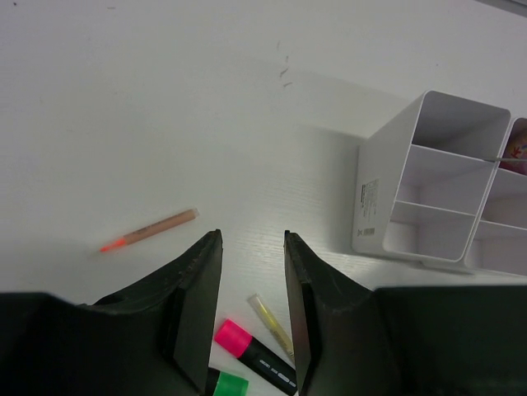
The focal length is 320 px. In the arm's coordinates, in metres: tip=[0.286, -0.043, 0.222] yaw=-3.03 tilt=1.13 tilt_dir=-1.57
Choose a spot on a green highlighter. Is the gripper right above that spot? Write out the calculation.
Green highlighter: at (222, 384)
Spot straight below the gripper: (216, 263)
Error right in the picture ≈ 0.008 m
Error up in the picture ≈ -0.118 m
Picture right, in the arm's axes = (cos(yaw), sin(yaw)) = (cos(-3.03), sin(-3.03)) = (-0.994, -0.111)
Picture up, in the arm's axes = (-sin(yaw), cos(yaw)) = (0.111, -0.994)
Move = error right × picture right + error up × picture up = 0.008 × (-0.994, -0.111) + (-0.118) × (0.111, -0.994) = (-0.021, 0.116) m
Goal = tip + move = (0.286, -0.043) + (-0.021, 0.116) = (0.265, 0.073) m
Distance to move = √((-0.021)² + 0.116²) = 0.118 m
Lined up (within 0.02 m)? 0.118 ≥ 0.02, so no
